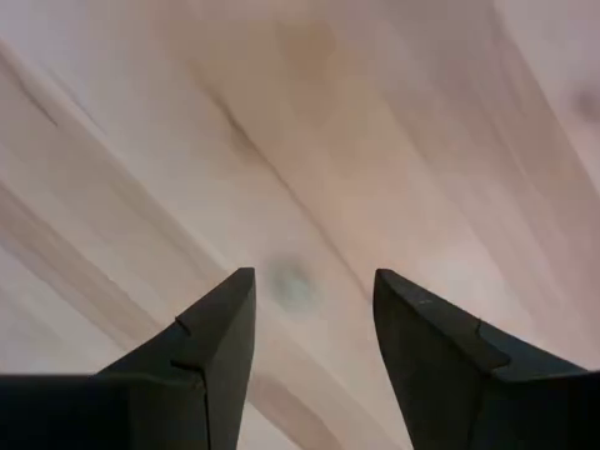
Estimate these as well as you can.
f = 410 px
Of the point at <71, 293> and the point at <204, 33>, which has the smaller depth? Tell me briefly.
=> Looks like the point at <204, 33>.
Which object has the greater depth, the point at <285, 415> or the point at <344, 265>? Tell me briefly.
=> Probably the point at <285, 415>.
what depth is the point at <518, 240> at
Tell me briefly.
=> Around 16.0 centimetres.
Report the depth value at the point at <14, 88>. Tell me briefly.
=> Around 14.6 centimetres.
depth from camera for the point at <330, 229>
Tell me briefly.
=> I'd say 16.2 centimetres.
